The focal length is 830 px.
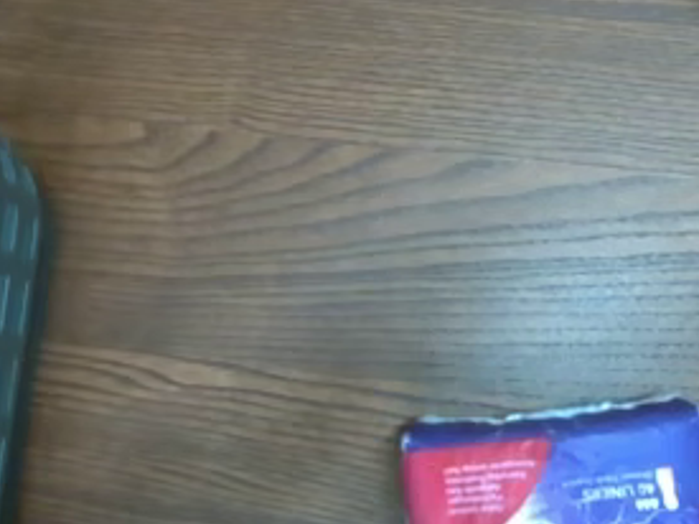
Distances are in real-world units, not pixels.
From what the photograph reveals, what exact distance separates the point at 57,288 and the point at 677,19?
0.359 metres

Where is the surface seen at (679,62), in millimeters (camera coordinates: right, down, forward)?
(173, -104, 423)

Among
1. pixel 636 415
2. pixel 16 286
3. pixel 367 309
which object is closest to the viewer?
pixel 636 415

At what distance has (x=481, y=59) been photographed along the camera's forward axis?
43.6 cm

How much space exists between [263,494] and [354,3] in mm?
264

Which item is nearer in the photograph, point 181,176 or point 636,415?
point 636,415

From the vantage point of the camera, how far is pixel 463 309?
418 mm

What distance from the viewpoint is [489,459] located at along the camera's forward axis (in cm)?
35.3

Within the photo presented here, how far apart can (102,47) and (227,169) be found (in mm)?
103

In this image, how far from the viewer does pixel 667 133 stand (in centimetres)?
41.9

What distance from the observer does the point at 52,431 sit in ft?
1.427

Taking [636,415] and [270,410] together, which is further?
[270,410]

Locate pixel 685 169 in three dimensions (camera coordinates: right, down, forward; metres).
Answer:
(0.172, -0.047, 0.415)

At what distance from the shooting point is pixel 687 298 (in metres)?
0.406

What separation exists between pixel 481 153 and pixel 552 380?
12.1 centimetres

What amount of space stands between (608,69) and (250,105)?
0.191 meters

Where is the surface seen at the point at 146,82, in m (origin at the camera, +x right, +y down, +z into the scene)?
(-0.112, -0.099, 0.458)

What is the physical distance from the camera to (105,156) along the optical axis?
455mm

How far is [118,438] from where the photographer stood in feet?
1.412

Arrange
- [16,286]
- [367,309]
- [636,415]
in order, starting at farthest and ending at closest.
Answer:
[367,309] > [16,286] > [636,415]

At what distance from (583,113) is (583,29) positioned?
47 millimetres

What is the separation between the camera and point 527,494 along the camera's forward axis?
13.69 inches

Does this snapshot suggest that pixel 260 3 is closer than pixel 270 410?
No
